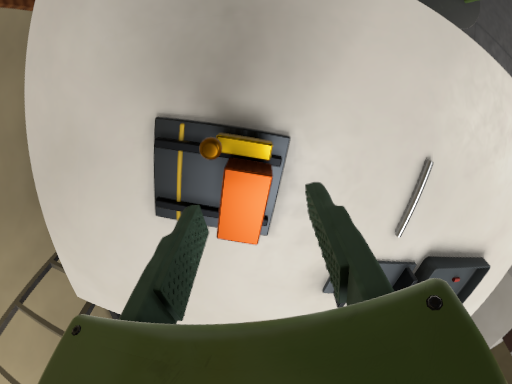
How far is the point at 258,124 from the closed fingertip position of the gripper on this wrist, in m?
0.104

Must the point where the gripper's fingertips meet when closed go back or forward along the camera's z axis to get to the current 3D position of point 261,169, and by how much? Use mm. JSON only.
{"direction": "forward", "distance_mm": 41}

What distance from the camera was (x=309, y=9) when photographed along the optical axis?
164 millimetres

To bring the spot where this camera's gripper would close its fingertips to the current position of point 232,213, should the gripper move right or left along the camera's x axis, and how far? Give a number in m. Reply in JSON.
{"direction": "left", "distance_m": 0.019}

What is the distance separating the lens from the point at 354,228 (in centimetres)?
8.4

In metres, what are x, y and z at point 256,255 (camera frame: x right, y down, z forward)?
(0.001, 0.083, 0.290)

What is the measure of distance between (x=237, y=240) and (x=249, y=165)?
7.1 cm

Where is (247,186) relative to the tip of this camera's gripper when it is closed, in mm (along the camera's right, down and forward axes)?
(-6, -13, 38)

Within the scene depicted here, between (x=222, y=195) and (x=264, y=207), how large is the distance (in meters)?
0.037

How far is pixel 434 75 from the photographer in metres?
0.180

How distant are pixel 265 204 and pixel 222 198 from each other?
36 mm

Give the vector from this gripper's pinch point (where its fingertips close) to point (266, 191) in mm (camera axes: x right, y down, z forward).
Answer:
(10, -9, 39)

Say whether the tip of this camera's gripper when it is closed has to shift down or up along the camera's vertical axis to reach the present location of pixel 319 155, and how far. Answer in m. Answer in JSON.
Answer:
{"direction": "up", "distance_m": 0.046}

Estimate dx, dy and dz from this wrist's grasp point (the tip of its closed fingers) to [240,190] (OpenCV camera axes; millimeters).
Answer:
(-12, -9, 39)

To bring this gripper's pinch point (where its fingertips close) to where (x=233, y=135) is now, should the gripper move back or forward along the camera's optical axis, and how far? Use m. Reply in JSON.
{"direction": "forward", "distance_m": 0.049}

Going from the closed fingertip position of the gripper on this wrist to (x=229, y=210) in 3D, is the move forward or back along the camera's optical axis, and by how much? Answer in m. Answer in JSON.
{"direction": "forward", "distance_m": 0.048}

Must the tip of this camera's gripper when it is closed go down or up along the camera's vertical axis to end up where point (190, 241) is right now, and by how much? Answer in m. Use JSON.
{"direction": "down", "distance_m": 0.018}

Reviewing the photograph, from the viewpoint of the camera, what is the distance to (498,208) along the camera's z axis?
0.251m

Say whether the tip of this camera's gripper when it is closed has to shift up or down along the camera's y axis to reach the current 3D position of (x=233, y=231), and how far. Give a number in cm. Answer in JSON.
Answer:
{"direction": "down", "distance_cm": 2.8}

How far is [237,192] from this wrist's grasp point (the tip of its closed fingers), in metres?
0.043
